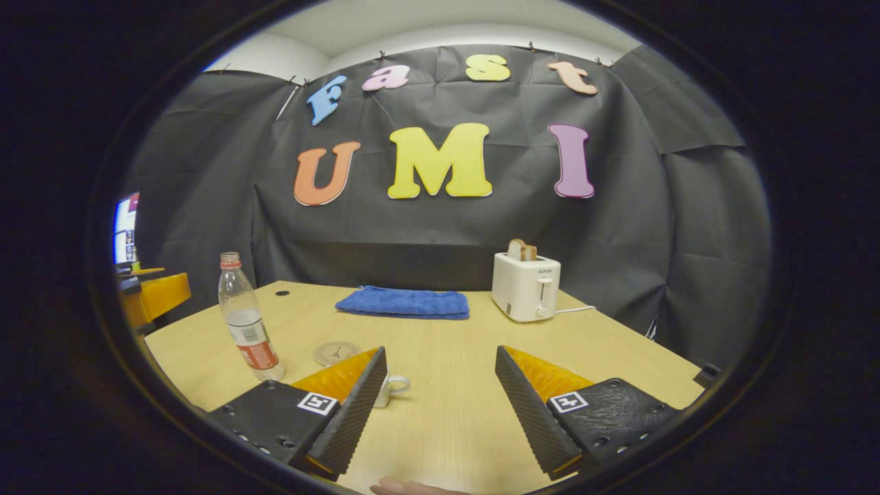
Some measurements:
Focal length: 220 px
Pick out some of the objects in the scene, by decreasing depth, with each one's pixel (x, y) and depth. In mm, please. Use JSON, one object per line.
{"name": "orange letter", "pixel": [305, 192], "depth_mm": 785}
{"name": "yellow letter", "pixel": [461, 151], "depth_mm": 695}
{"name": "pink letter", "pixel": [573, 182], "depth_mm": 598}
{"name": "blue towel", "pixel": [372, 300], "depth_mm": 578}
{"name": "bread slice", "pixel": [518, 249], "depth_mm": 578}
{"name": "white toaster", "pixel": [524, 291], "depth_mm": 479}
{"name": "round coaster", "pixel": [327, 354], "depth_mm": 320}

